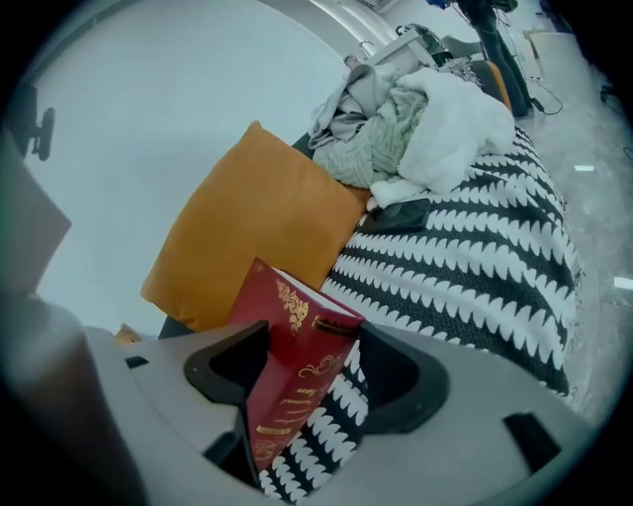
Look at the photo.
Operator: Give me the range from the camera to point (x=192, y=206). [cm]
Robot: 24.7 centimetres.
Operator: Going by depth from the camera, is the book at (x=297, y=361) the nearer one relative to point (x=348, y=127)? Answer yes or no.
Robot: Yes.
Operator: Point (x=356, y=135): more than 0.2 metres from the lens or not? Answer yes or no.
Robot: Yes.
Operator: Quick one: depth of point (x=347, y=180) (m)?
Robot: 0.373 metres.
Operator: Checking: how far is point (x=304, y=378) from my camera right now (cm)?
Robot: 6.9 centimetres.
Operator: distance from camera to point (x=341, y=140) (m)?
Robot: 0.357 metres.
